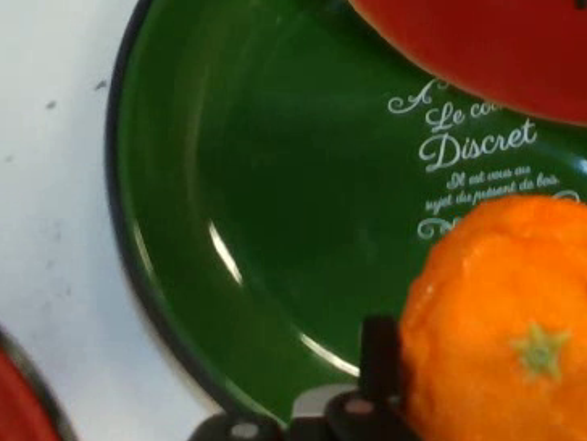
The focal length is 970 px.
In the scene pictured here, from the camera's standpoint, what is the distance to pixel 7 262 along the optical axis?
32.2 cm

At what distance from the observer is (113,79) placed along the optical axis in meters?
0.301

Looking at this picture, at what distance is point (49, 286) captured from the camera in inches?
12.53

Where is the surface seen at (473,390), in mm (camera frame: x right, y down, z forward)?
(28, 27, 153)

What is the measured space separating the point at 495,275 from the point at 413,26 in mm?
154

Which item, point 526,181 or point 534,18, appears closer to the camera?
point 534,18

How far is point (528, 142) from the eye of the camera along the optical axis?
314 millimetres

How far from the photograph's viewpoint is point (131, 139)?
0.299 metres

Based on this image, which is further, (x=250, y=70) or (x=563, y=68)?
(x=250, y=70)

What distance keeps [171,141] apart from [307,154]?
44 mm

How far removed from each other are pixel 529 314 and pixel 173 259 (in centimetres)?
16.0

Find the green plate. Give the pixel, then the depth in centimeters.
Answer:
(273, 209), 31.6 centimeters

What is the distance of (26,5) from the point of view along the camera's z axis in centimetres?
34.5

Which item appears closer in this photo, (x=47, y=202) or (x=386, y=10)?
(x=386, y=10)

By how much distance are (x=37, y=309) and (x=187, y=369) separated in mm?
64

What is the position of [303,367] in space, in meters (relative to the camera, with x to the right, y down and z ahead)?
(0.003, 0.044, 0.297)

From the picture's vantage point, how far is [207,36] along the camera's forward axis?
1.045 ft

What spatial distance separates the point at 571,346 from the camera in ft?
0.497

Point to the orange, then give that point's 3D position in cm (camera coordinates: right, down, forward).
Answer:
(552, 351), at (4.0, 2.1, 15.1)
